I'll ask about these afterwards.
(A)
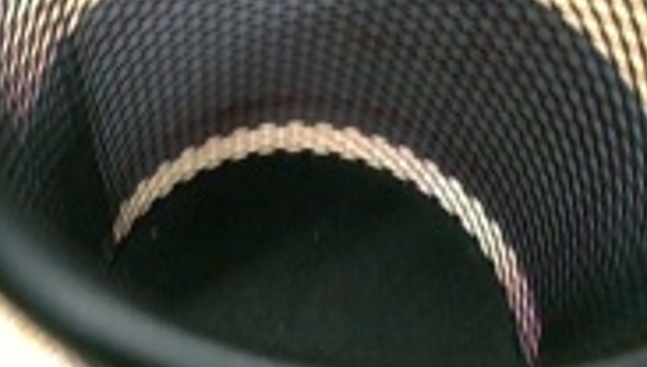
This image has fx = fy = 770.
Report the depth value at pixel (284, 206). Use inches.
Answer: 6.0
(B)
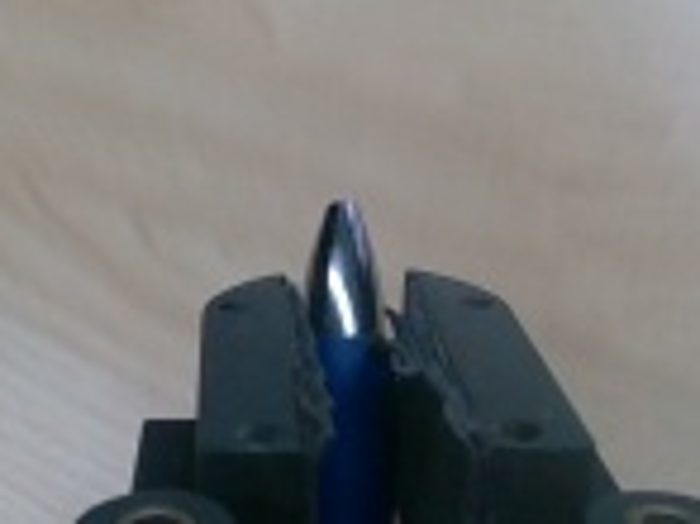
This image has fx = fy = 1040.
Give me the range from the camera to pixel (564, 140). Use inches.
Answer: 7.2
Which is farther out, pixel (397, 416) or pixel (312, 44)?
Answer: pixel (312, 44)
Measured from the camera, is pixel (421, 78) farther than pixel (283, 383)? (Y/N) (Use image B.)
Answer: Y
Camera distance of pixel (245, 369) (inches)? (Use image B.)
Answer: 3.4
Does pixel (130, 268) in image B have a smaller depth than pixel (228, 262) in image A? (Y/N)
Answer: N
